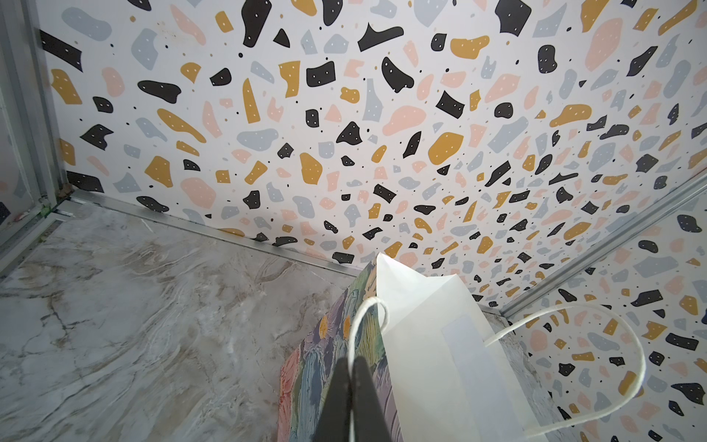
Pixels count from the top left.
The surface at [519, 427] sits 7in from the camera.
The camera is separated from the surface at [173, 77] by 13in.
Comparing how far the surface at [605, 300] and the surface at [561, 47] are from the camera, the nearer is the surface at [561, 47].
In the depth comparison of the surface at [481, 284] and the surface at [460, 46], the closer one is the surface at [460, 46].
The distance between the lens and the surface at [570, 398] is 27in.
